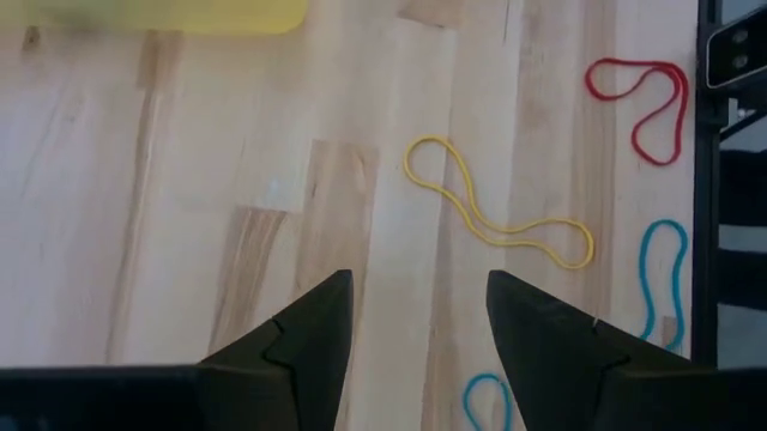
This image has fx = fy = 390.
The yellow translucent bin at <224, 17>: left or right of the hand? left
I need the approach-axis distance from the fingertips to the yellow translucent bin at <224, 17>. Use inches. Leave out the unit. 7
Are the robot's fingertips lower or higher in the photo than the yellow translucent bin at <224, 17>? lower
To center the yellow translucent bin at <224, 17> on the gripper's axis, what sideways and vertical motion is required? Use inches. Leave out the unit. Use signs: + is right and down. -4, -4
